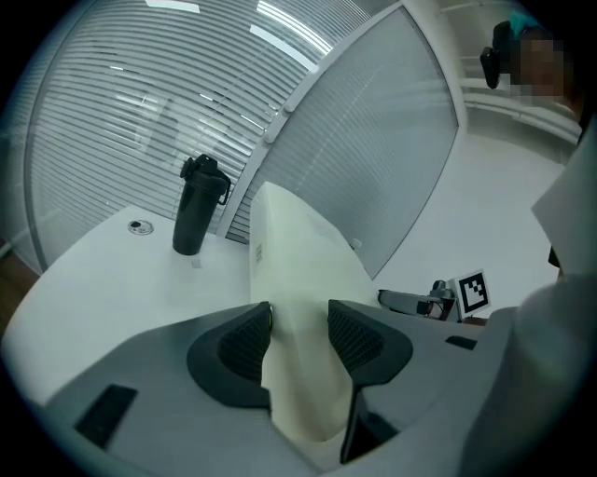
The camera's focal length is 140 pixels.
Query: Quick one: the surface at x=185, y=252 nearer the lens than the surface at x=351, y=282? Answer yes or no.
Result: No.
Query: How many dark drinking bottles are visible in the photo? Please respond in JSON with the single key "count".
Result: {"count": 1}
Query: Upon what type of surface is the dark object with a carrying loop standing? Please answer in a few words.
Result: On a white tabletop.
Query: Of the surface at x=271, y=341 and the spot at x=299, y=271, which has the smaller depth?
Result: The surface at x=271, y=341.
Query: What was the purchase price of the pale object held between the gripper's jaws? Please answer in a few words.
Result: The photo cannot show its price.
